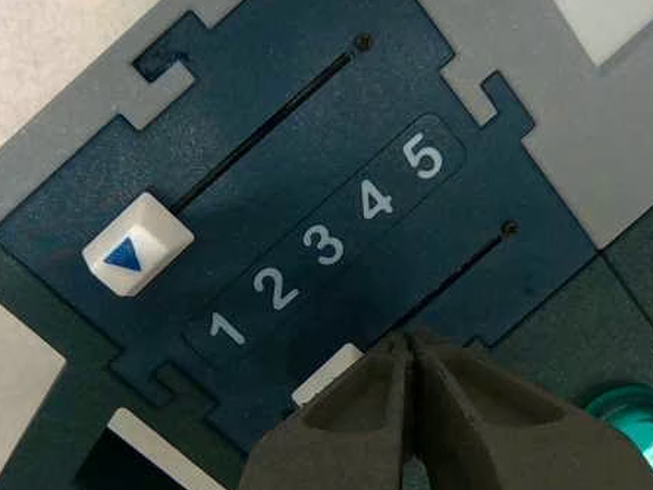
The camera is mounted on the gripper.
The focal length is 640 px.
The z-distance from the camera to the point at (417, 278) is 15.0cm.
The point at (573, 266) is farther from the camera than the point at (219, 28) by 2.6cm.
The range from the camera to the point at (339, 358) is 15.4cm.
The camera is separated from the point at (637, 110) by 14.7cm.
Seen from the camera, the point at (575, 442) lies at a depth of 7.9cm.
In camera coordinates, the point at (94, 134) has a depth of 13.2cm.
